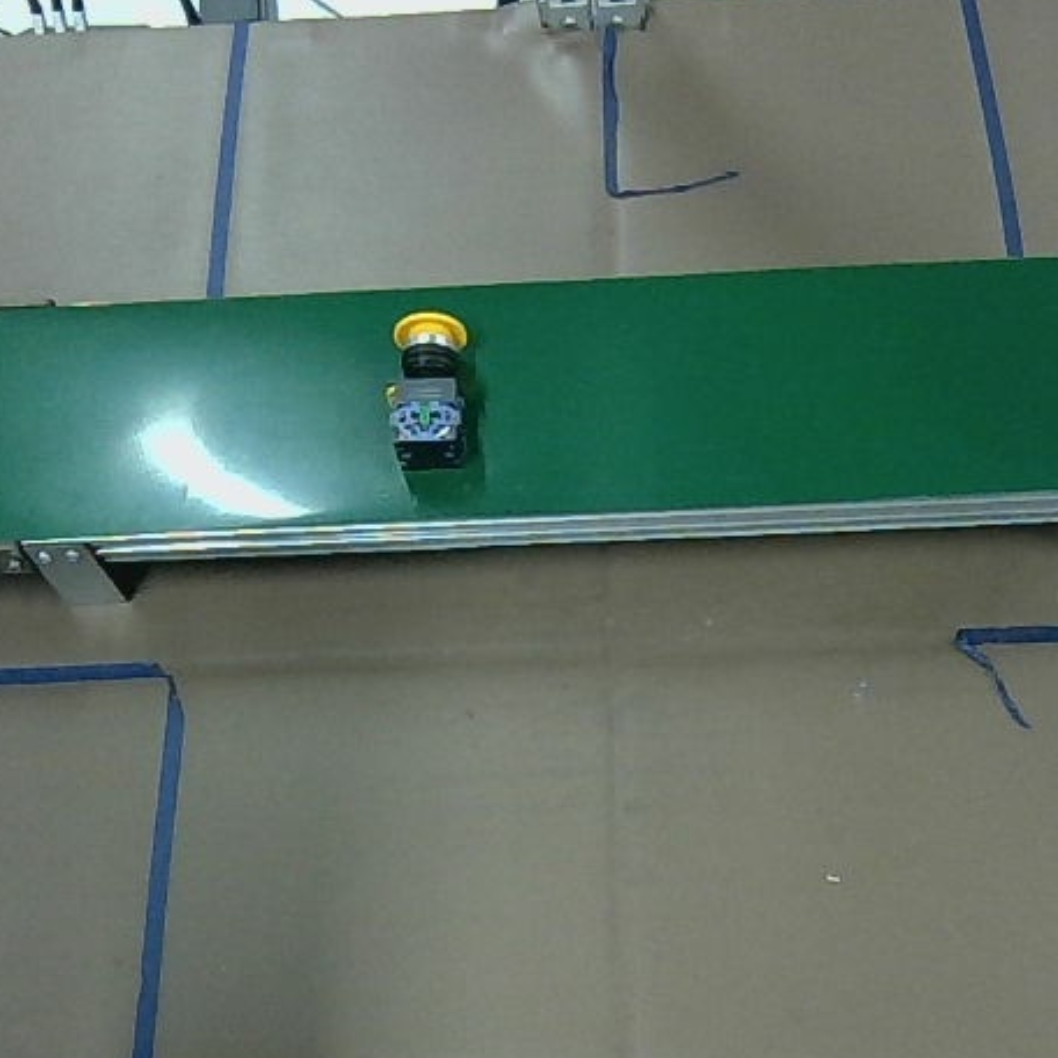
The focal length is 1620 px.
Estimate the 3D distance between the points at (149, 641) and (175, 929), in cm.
16.9
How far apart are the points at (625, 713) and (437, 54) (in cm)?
49.5
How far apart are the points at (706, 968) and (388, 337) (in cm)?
38.4
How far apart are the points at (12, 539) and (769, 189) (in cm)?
50.0
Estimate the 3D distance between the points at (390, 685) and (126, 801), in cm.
15.4
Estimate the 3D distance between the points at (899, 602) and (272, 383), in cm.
36.5
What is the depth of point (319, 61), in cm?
108.1
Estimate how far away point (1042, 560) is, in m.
0.897
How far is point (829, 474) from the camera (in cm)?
84.0
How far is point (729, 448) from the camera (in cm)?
85.9
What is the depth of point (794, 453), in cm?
85.5
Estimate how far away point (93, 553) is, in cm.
87.4
